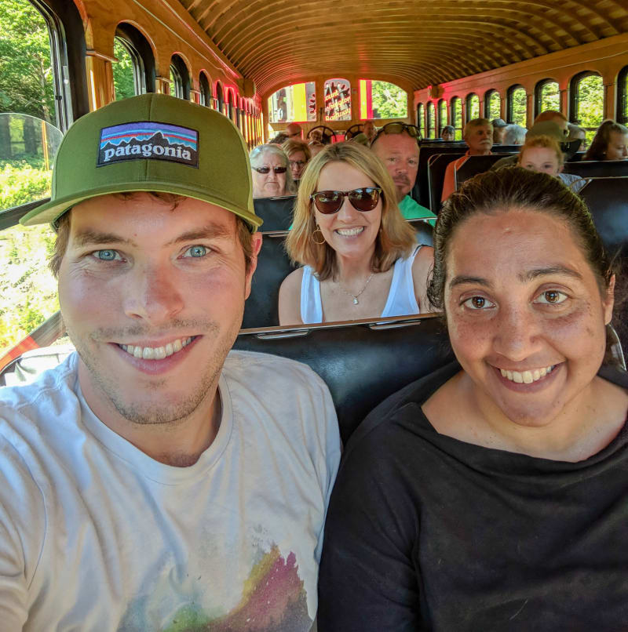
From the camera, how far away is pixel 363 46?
24.0 metres

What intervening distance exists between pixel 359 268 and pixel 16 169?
180 cm

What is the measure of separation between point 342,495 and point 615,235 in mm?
3380

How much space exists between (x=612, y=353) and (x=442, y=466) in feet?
2.17

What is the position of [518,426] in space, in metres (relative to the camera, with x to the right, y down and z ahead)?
(0.45, 0.24, 1.34)

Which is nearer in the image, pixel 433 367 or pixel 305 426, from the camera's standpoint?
pixel 305 426

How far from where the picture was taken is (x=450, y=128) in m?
16.3

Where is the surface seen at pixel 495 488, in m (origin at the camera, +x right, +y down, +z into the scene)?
(0.37, 0.36, 1.25)

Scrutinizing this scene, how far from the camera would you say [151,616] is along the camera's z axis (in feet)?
3.43

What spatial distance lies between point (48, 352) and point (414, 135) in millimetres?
3714

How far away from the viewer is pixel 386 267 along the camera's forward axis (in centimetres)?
286

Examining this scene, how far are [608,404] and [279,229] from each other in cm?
383

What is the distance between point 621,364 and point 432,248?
4.42 ft

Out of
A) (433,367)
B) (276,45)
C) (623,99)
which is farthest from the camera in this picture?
(276,45)

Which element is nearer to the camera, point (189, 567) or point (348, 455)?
point (189, 567)

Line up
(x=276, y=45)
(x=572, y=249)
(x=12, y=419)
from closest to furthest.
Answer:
(x=12, y=419), (x=572, y=249), (x=276, y=45)

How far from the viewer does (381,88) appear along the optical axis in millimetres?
33688

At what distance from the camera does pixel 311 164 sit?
2998 millimetres

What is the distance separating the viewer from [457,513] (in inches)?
48.8

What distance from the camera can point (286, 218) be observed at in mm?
4914

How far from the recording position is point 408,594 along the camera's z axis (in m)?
1.28

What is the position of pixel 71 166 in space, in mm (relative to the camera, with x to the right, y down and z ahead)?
(-467, -287, 1170)

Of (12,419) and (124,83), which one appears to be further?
(124,83)
